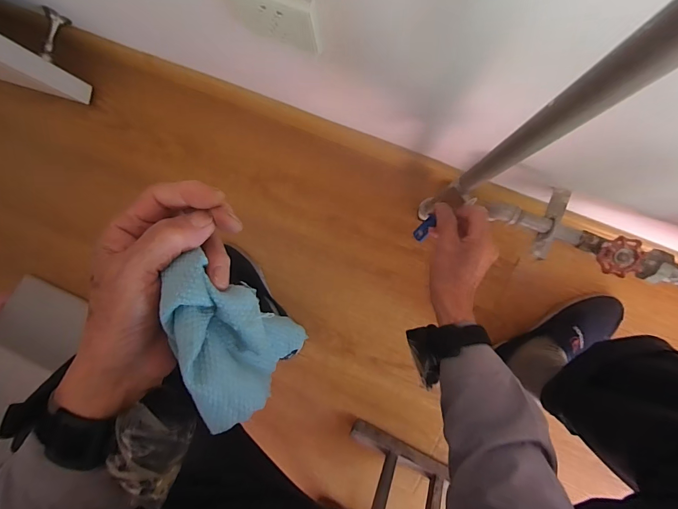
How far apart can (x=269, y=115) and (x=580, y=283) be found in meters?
0.675

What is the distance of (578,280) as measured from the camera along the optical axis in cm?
72.0

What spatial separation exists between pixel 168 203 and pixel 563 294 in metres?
0.724

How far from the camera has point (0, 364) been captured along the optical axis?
0.809 m

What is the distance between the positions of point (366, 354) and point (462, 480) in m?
0.401

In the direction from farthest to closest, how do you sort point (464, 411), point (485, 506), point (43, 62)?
point (43, 62) > point (464, 411) > point (485, 506)

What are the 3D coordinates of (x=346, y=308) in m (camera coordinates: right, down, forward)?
(0.014, 0.108, 0.743)

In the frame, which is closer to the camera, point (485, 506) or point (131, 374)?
point (131, 374)

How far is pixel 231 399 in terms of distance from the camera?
225 millimetres

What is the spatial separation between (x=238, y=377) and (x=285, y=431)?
0.583 meters

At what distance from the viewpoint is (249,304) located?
0.793 feet

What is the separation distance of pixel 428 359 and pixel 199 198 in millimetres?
325

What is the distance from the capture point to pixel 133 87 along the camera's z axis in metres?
0.778

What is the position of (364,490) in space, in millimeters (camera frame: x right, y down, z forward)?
(52, 489, 770)

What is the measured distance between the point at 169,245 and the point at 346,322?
0.552 m

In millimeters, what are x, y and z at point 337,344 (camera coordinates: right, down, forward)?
(-4, 181, 749)

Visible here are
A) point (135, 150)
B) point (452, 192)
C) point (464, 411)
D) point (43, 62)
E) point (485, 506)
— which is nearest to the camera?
point (485, 506)

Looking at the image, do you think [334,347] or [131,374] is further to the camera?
[334,347]

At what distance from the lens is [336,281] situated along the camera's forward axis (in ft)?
2.437

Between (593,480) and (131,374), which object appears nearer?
(131,374)

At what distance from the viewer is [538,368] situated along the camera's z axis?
0.617m

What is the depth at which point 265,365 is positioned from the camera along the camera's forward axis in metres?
0.280

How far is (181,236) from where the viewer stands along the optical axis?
230 millimetres
